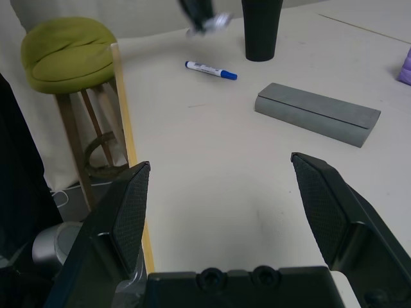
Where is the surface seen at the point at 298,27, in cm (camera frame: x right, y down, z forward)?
(25.7, -34.0, 67.2)

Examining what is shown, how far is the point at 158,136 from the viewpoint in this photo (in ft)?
1.22

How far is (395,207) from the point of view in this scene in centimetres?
24.6

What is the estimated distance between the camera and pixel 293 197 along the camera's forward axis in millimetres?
267

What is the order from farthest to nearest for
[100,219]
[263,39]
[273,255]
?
[263,39], [273,255], [100,219]

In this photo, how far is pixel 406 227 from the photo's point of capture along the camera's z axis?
0.23 metres

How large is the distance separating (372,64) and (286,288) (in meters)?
0.55

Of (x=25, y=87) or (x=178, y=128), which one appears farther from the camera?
(x=25, y=87)

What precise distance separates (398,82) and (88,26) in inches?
40.01

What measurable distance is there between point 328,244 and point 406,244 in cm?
18.5

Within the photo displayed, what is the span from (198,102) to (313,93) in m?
0.18

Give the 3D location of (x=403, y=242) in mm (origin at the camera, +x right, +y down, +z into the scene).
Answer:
(176, 78, 219)

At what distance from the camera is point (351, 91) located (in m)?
0.41

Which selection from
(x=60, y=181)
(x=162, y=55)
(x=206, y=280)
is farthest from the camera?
(x=60, y=181)

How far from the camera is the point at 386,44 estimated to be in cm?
52.8

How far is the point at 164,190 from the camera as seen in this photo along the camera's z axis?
29.4 cm

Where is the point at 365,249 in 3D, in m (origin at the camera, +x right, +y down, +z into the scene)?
(0.052, 0.031, 0.080)

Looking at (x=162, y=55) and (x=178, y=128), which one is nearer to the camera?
(x=178, y=128)

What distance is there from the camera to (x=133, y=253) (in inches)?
3.78

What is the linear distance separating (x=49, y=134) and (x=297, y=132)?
1215 mm

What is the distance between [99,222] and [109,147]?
1313 mm

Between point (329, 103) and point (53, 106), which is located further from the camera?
point (53, 106)

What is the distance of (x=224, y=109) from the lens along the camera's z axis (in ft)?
1.34
